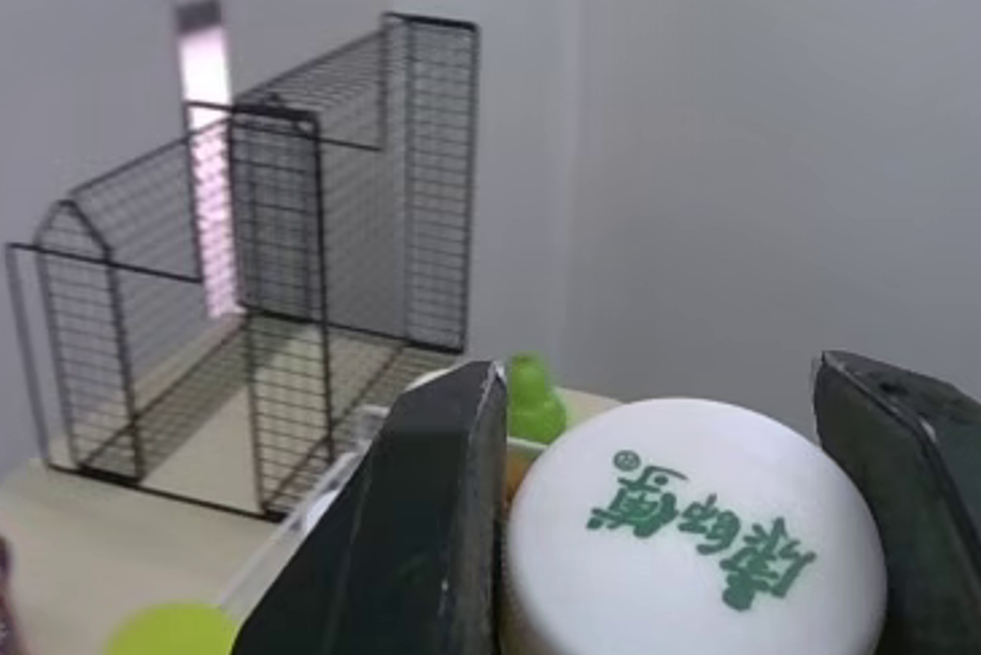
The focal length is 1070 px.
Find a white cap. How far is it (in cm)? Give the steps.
Position in the image: (693, 556)
Edges: (505, 610), (880, 622)
Apparent span = √((880 - 505)² + (622 - 610)²) = 375 px
Actual span ≈ 2.7 cm
Distance = focal length × actual span / apparent span = 1070 × 2.7 / 375 = 7.7 cm
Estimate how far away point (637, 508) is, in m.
0.082
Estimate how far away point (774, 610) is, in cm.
7.7
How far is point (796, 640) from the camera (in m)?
0.075
